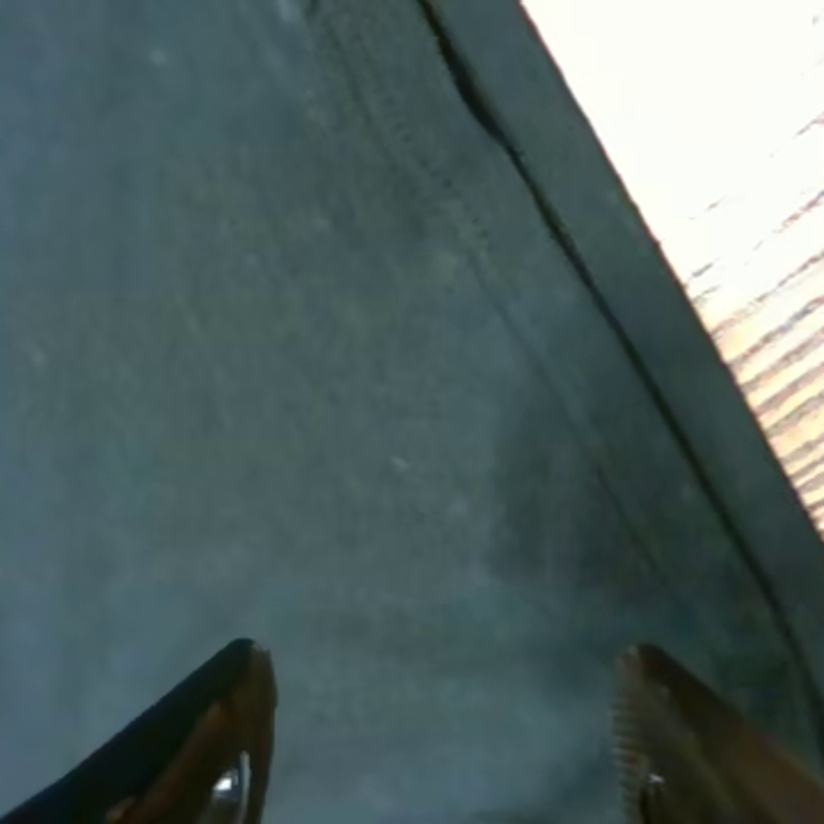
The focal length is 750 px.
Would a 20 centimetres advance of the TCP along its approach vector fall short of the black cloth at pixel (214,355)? No.
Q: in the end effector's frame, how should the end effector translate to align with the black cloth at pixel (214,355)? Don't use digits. Left five centimetres, then up one centimetre.
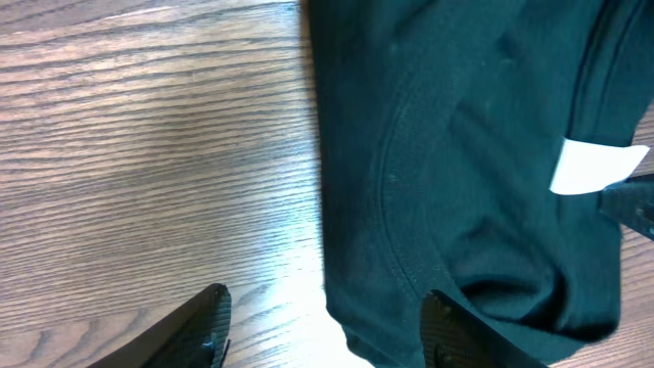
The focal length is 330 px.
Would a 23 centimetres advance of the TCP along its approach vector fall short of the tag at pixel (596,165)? No.
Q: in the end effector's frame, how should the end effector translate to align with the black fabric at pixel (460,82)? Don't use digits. Right seven centimetres, then up four centimetres.
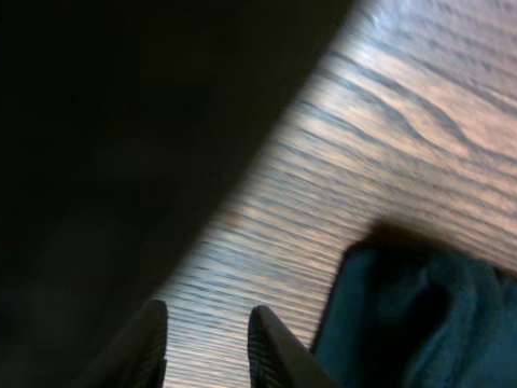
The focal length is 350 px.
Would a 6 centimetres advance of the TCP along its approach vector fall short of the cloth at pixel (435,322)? No.
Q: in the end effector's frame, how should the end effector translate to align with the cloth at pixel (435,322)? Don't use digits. Right nine centimetres, then down three centimetres.
